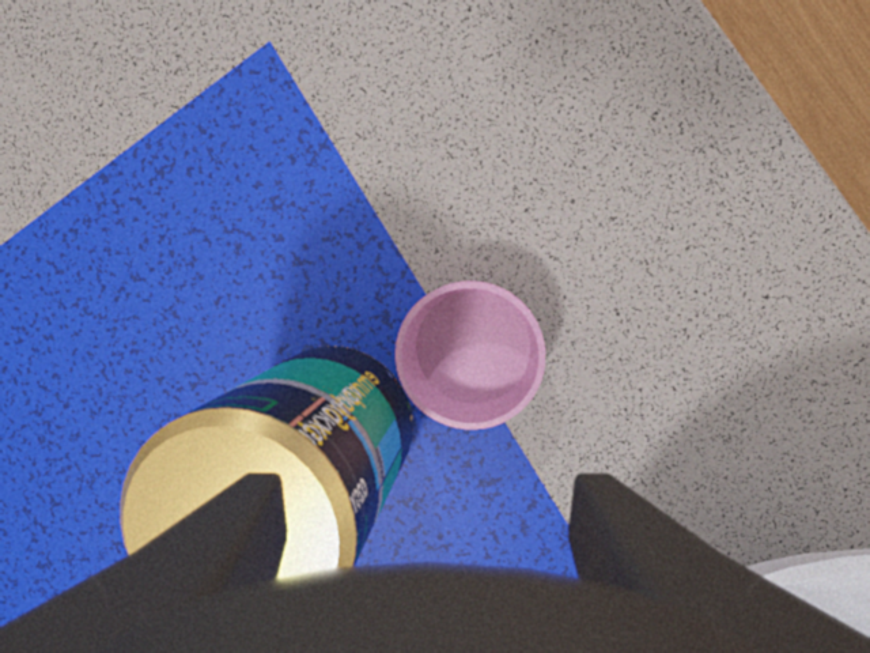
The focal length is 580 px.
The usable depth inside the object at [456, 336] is 20 millimeters.
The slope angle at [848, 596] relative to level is 51 degrees.
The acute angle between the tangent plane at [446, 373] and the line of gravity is 90 degrees.
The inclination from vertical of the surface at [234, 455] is 90 degrees.
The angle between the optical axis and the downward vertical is 11 degrees.
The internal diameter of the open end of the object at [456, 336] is 56 millimeters.
